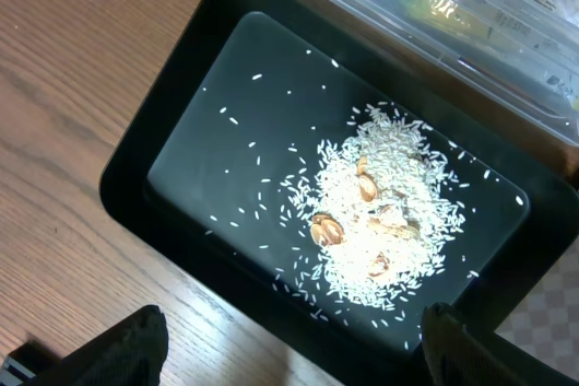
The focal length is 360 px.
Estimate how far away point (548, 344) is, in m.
0.258
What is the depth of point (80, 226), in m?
0.299
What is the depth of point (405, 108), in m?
0.250
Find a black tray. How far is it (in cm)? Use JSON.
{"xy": [168, 186], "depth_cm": 28.1}
